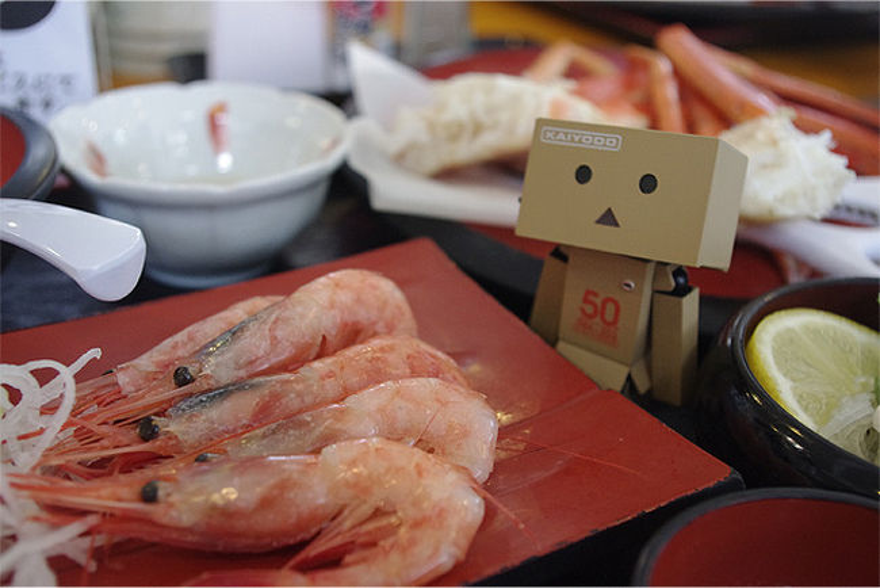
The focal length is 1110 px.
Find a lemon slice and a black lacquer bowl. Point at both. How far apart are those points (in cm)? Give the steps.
Lemon slice: at (814, 362), depth: about 30.6 cm
Black lacquer bowl: at (769, 422), depth: about 27.9 cm
Offset in the image plane: about 2.4 cm
Depth offset = 30.6 - 27.9 = 2.7 cm
Straight-line distance = sqrt(offset in the image plane^2 + depth offset^2) = sqrt(2.4^2 + 2.7^2) = 3.6 cm
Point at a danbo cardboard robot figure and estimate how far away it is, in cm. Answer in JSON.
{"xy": [627, 247], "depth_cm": 30.6}
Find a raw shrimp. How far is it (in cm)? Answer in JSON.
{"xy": [264, 400], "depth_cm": 27.7}
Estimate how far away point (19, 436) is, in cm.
26.7
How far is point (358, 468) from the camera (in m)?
0.256
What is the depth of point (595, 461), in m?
0.282
